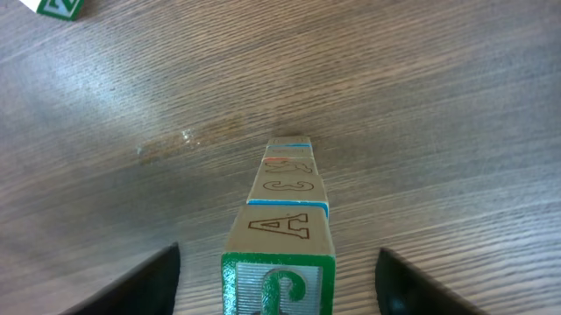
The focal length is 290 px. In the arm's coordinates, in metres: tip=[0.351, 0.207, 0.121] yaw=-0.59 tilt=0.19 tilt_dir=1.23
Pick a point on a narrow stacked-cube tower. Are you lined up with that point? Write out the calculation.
Narrow stacked-cube tower: at (279, 250)
Going straight down, the gripper lands at: (277, 261)
Offset right in the image ≈ 0.002 m
Offset up in the image ≈ 0.016 m
Image right, in the arm's axes = (cos(yaw), sin(yaw)) = (cos(-0.59), sin(-0.59)) = (0.831, -0.556)
Image up, in the arm's axes = (-sin(yaw), cos(yaw)) = (0.556, 0.831)
Move = offset right × image right + offset up × image up = 0.002 × (0.831, -0.556) + 0.016 × (0.556, 0.831) = (0.011, 0.012) m
New position = tip + move = (0.351, 0.207) + (0.011, 0.012) = (0.362, 0.219) m
Length of the move = √(0.011² + 0.012²) = 0.016 m
Lined up (within 0.02 m)? 0.016 < 0.02, so yes
